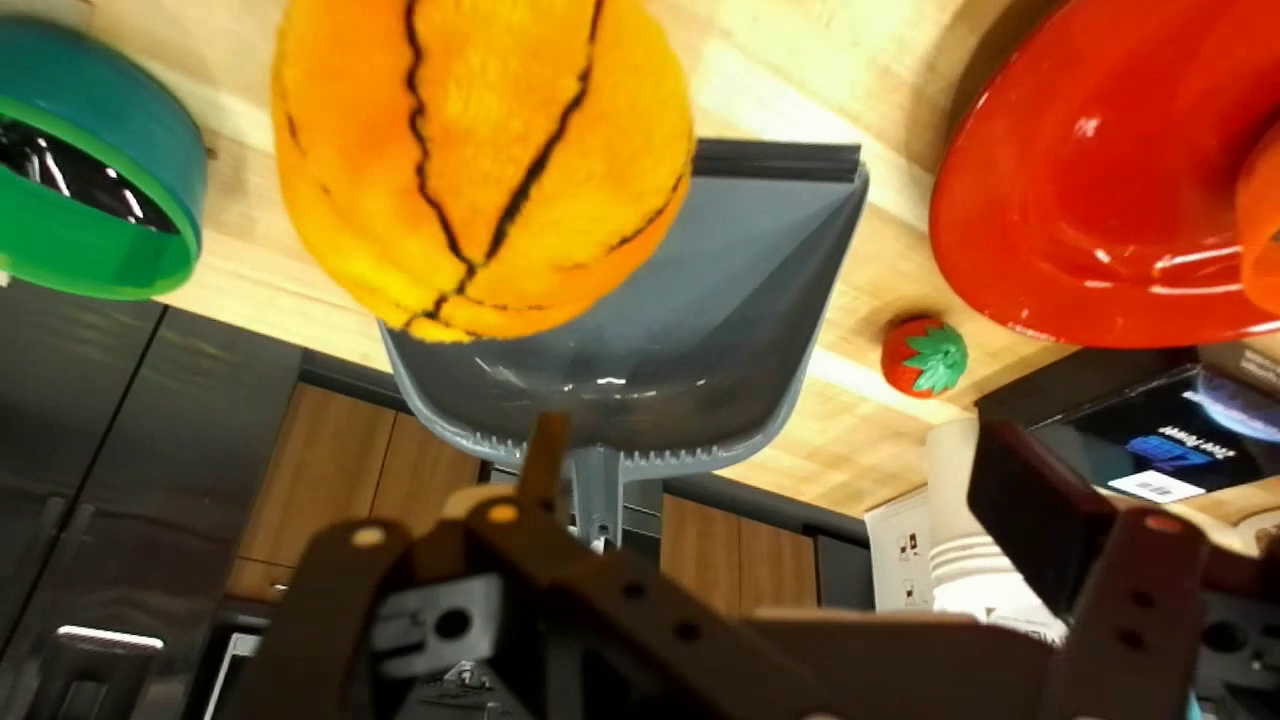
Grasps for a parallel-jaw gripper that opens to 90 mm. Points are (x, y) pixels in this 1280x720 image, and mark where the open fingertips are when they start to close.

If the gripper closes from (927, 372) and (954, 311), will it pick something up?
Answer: Yes

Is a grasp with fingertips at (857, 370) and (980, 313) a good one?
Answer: Yes

